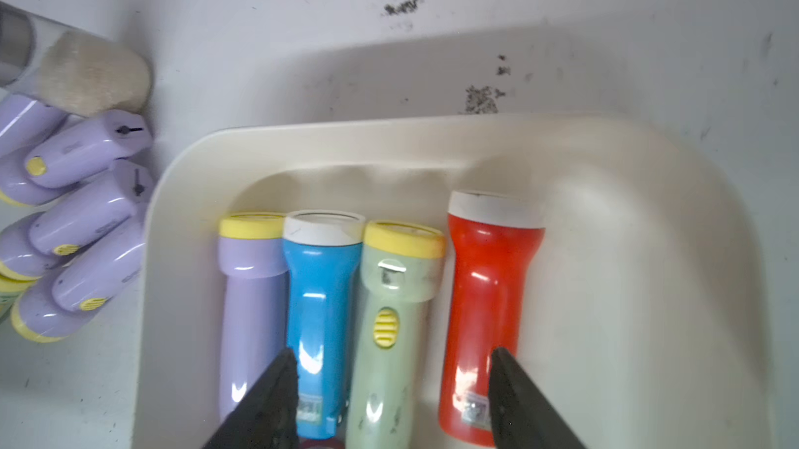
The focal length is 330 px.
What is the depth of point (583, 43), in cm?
19.6
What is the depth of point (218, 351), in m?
0.205
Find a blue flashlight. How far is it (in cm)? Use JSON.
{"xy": [322, 236], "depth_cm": 17.4}
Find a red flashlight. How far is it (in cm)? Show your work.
Position in the image: (496, 227)
Opposite edges: (485, 445), (497, 194)
Apparent size = sqrt((497 - 485)**2 + (445 - 194)**2) = 251 px
Physical size ~ 11.5 cm
Distance = focal length * physical size / apparent size = 330 * 11.5 / 251 = 15.1 cm
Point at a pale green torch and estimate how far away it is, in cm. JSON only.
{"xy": [404, 248], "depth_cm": 16.4}
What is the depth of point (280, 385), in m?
0.080
